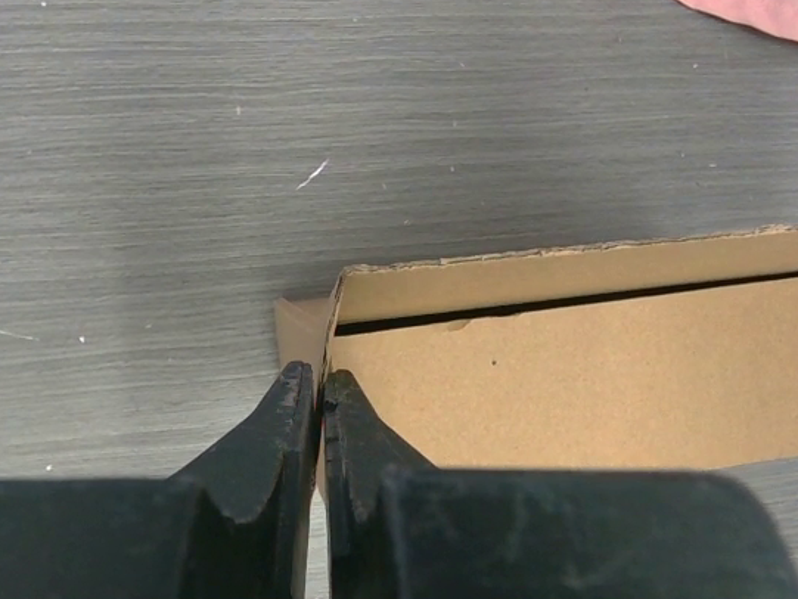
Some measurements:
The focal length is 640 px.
(1) fingertips—the box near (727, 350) distance?
Solution: approx. 13.7 cm
